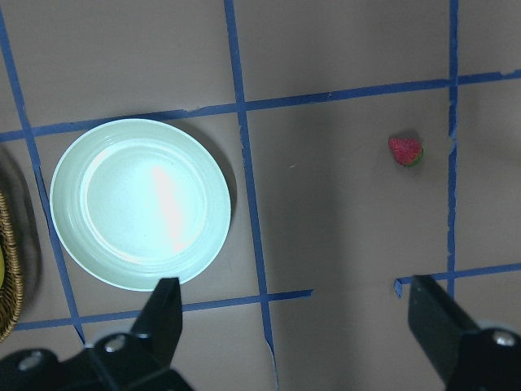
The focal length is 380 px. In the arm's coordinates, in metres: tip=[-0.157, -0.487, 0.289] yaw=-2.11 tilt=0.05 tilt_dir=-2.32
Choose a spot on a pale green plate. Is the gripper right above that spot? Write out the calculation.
Pale green plate: pixel (140, 195)
Spot straight below the gripper: (269, 173)
Offset right in the picture ≈ -0.148 m
Offset up in the picture ≈ -0.022 m
Picture right, in the arm's axes = (cos(yaw), sin(yaw)) = (cos(-2.11), sin(-2.11)) = (-0.513, -0.858)
Picture up, in the arm's axes = (-sin(yaw), cos(yaw)) = (0.858, -0.513)
Move = offset right × picture right + offset up × picture up = -0.148 × (-0.513, -0.858) + (-0.022) × (0.858, -0.513) = (0.057, 0.138) m
New position = tip + move = (-0.157, -0.487) + (0.057, 0.138) = (-0.100, -0.349) m
Distance to move = √(0.057² + 0.138²) = 0.149 m
Lined up (within 0.02 m)? 0.149 ≥ 0.02, so no
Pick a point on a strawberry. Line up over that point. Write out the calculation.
Strawberry: pixel (408, 151)
Spot straight below the gripper: (269, 173)
Offset right in the picture ≈ 0.151 m
Offset up in the picture ≈ 0.026 m
Picture right, in the arm's axes = (cos(yaw), sin(yaw)) = (cos(-2.11), sin(-2.11)) = (-0.513, -0.858)
Picture up, in the arm's axes = (-sin(yaw), cos(yaw)) = (0.858, -0.513)
Move = offset right × picture right + offset up × picture up = 0.151 × (-0.513, -0.858) + 0.026 × (0.858, -0.513) = (-0.055, -0.143) m
New position = tip + move = (-0.157, -0.487) + (-0.055, -0.143) = (-0.212, -0.630) m
Distance to move = √((-0.055)² + (-0.143)²) = 0.153 m
Lined up already (within 0.02 m)? 0.153 ≥ 0.02, so no
